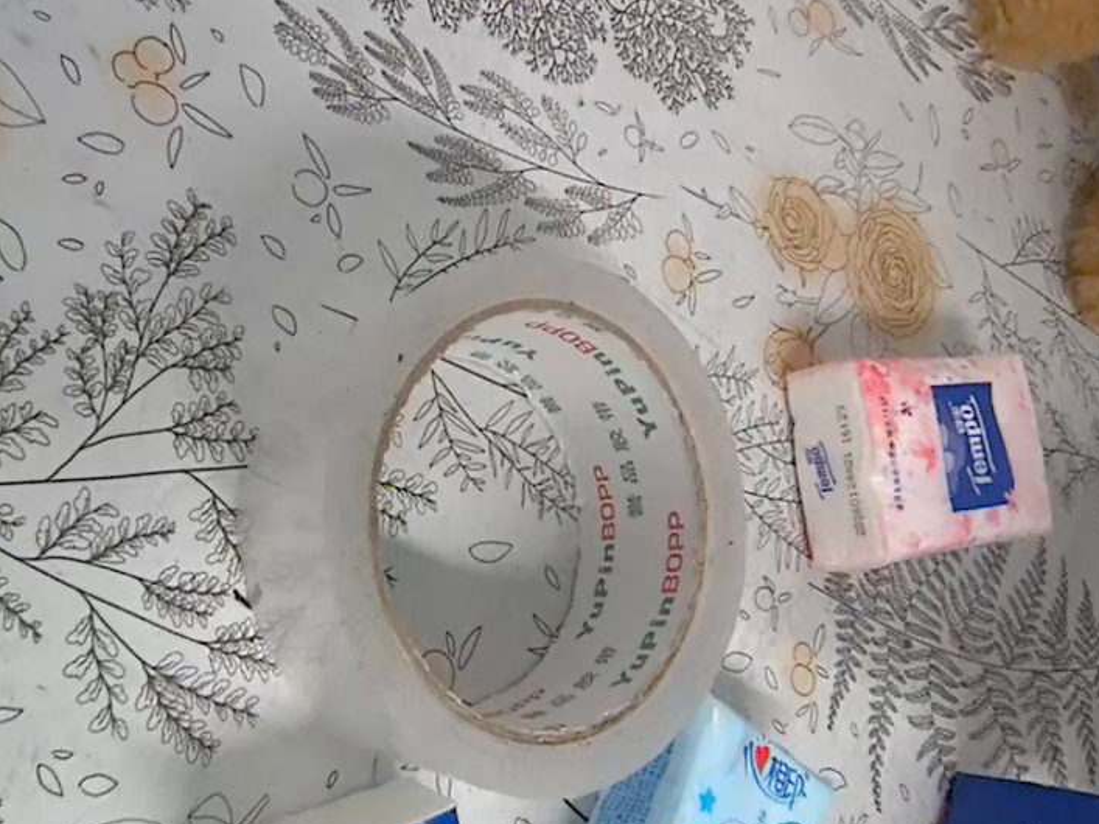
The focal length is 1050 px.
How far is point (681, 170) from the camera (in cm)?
29.2
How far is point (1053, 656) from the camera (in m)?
0.342
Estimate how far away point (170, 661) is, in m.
0.208
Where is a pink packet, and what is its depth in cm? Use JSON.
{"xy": [913, 432], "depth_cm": 27.9}
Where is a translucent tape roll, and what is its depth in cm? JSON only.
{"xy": [530, 381], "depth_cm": 25.1}
